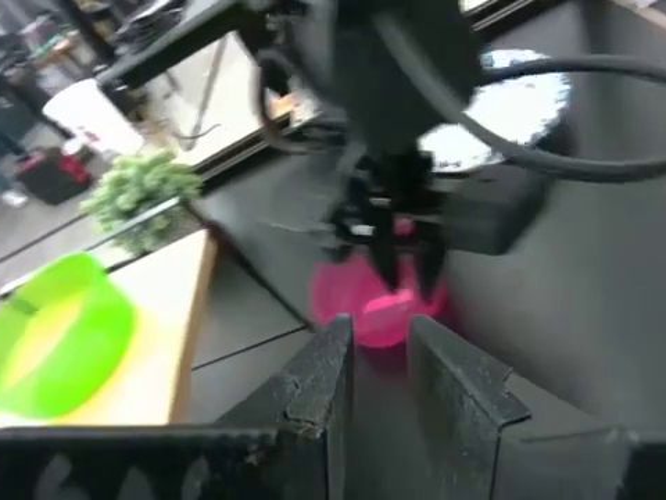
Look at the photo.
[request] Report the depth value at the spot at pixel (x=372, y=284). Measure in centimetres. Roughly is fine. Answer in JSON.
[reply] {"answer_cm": 44}
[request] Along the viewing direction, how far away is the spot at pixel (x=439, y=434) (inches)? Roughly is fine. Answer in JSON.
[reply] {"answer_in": 3}
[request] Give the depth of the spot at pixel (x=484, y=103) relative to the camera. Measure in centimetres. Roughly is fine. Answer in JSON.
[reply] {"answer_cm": 53}
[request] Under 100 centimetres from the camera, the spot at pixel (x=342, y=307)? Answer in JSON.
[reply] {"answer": true}
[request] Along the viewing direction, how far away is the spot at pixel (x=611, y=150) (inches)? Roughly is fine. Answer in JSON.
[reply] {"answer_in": 16}
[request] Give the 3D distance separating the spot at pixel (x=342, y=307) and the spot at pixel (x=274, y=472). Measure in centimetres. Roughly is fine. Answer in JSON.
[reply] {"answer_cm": 39}
